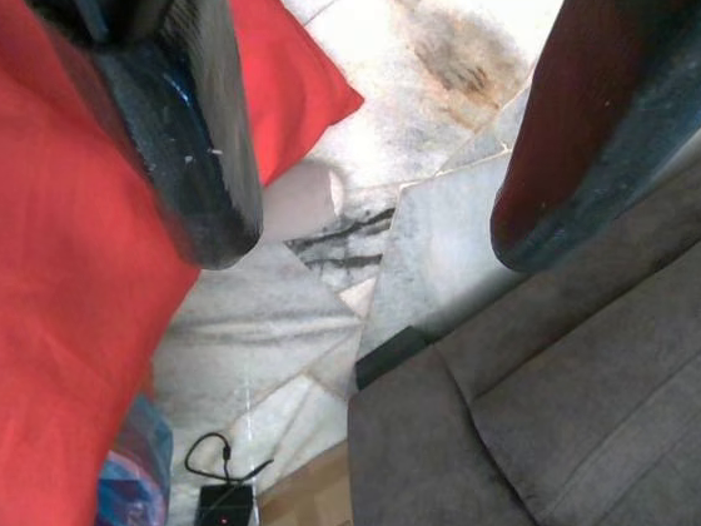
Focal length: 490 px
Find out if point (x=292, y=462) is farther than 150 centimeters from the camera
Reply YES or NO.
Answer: NO
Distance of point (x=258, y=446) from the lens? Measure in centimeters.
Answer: 92.6 centimeters
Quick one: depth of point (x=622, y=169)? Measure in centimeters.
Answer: 6.6 centimeters
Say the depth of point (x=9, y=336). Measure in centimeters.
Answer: 27.3 centimeters
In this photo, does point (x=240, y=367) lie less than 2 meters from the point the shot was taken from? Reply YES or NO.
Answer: YES
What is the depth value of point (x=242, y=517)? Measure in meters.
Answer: 0.970 meters
